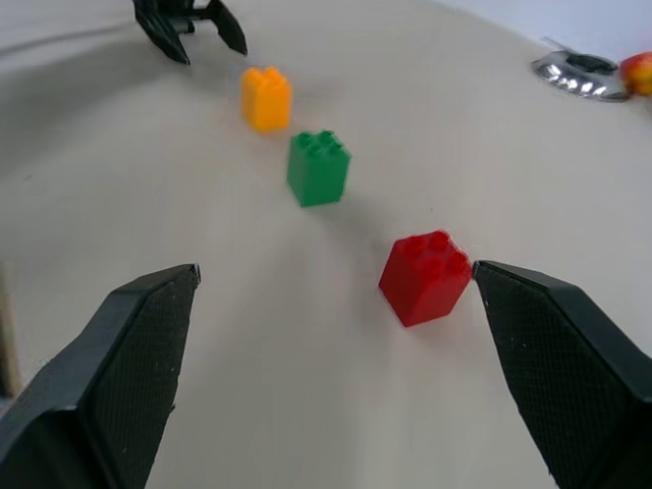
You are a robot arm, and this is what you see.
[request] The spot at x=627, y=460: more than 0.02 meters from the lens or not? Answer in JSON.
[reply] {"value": true}
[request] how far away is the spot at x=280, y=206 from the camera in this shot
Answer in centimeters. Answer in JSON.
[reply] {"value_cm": 27.5}
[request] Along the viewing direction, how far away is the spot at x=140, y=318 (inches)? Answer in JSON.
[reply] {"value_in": 2.7}
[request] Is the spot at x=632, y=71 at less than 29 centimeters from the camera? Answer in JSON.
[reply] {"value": false}
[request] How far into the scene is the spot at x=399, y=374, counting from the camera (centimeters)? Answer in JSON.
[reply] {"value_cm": 20.0}
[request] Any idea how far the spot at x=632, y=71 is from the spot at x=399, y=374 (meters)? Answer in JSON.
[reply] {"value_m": 0.632}
